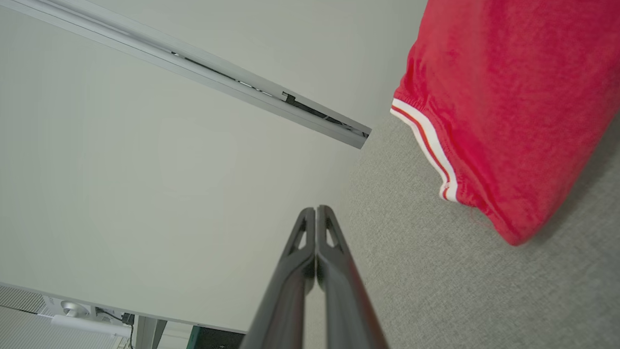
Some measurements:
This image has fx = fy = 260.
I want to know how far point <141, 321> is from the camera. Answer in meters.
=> 1.053 m.
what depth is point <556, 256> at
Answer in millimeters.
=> 127 mm.
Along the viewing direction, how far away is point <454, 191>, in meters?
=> 0.169 m.
